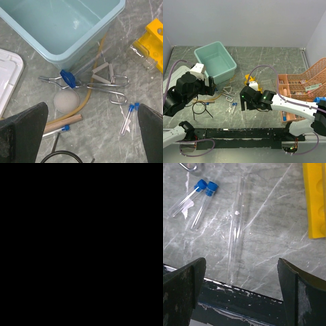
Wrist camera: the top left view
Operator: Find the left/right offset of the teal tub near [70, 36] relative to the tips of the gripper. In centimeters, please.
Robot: 7.6 cm to the left
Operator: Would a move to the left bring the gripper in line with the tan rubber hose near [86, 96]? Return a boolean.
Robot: true
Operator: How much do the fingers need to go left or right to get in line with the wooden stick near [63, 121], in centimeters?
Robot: 8.0 cm to the left
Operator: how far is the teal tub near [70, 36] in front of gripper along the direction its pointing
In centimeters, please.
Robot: 31.0 cm
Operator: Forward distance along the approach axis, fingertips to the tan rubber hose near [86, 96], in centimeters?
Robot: 15.5 cm
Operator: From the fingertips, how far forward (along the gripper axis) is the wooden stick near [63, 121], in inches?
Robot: 3.6 in
